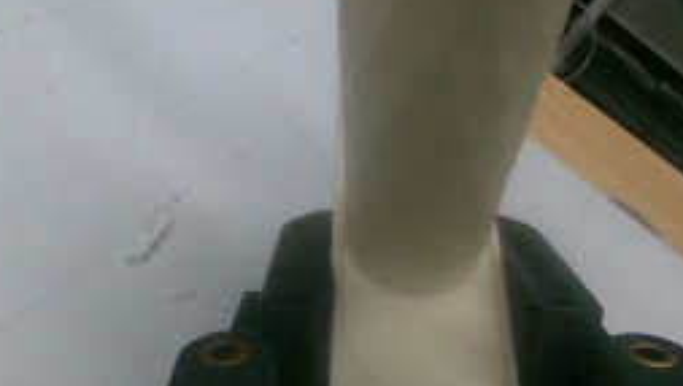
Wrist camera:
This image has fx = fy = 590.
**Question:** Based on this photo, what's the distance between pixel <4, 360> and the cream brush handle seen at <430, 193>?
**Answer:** Pixel <4, 360> and the cream brush handle seen at <430, 193> are 5.1 inches apart.

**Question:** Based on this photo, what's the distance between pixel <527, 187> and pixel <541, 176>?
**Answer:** Pixel <527, 187> and pixel <541, 176> are 0.5 inches apart.

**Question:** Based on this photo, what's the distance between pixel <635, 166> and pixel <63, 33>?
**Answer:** Pixel <635, 166> and pixel <63, 33> are 11.7 inches apart.

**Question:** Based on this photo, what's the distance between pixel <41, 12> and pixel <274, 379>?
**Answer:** Pixel <41, 12> and pixel <274, 379> are 8.5 inches apart.

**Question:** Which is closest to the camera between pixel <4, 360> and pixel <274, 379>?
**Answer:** In the comparison between pixel <4, 360> and pixel <274, 379>, the closer to the camera is pixel <274, 379>.

